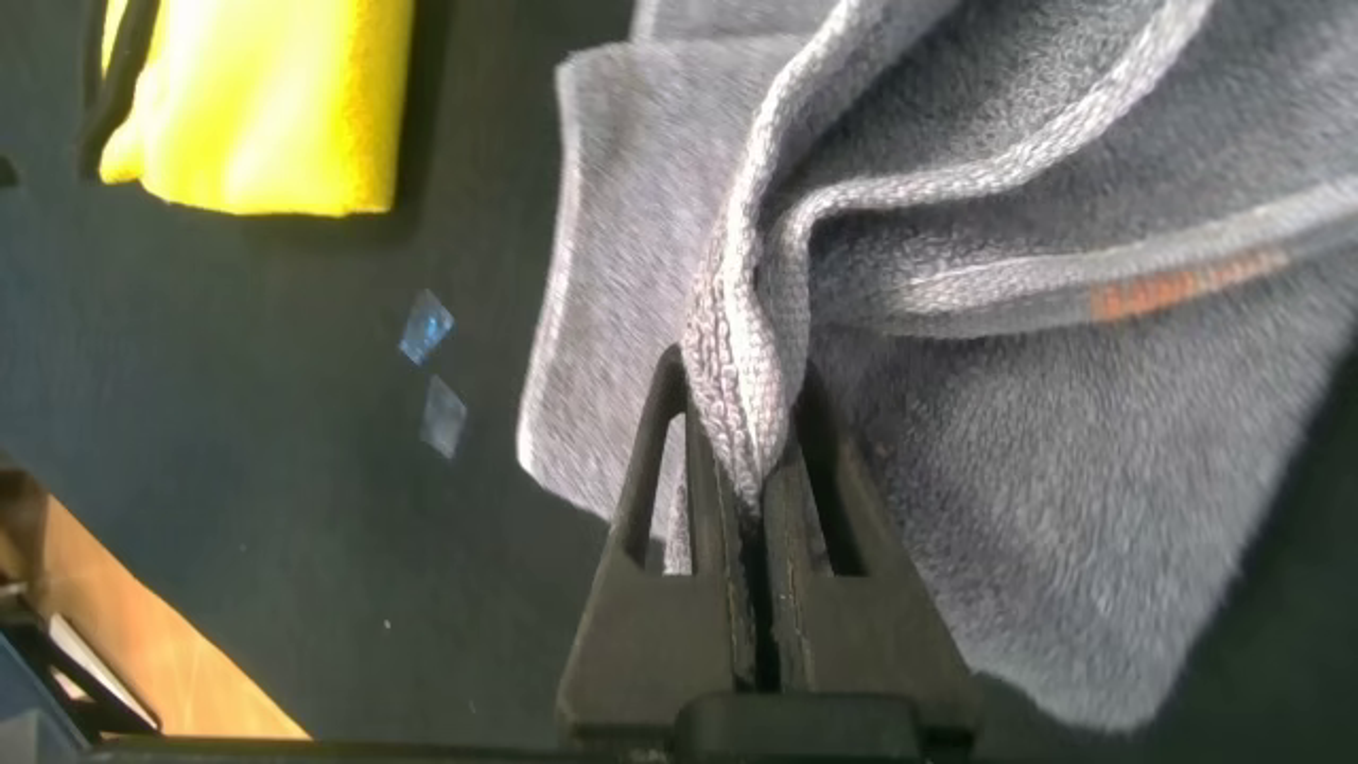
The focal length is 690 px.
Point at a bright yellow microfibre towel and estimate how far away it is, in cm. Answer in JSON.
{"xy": [257, 134], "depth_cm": 24.9}
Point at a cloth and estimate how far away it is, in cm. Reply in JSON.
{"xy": [1021, 221], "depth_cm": 18.5}
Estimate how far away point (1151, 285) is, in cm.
17.8
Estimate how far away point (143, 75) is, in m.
0.261
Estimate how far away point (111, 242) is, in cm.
38.7
